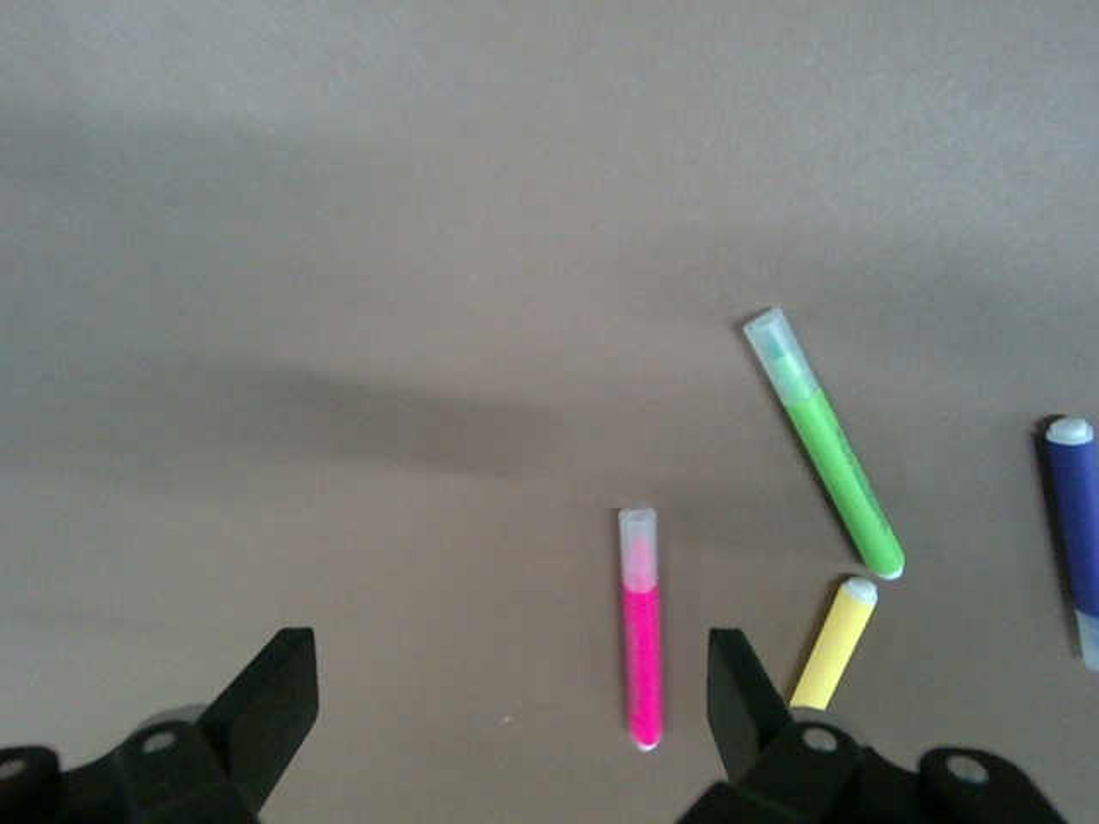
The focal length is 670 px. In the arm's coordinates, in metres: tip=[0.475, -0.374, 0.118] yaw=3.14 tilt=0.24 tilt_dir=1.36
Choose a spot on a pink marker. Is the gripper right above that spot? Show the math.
Pink marker: pixel (636, 522)
Spot straight below the gripper: (544, 470)
Error right in the picture ~ 0.039 m
Error up in the picture ~ -0.022 m
Picture right, in the arm's axes = (cos(yaw), sin(yaw)) = (cos(3.14), sin(3.14)) = (-1.000, 0.002)
Picture up, in the arm's axes = (-sin(yaw), cos(yaw)) = (-0.002, -1.000)
Move = error right * picture right + error up * picture up = 0.039 * (-1.000, 0.002) + (-0.022) * (-0.002, -1.000) = (-0.039, 0.022) m
New position = tip + move = (0.475, -0.374) + (-0.039, 0.022) = (0.436, -0.352) m
Distance to move = sqrt((-0.039)**2 + 0.022**2) = 0.045 m
Lined up (within 0.02 m)? 0.045 >= 0.02, so no
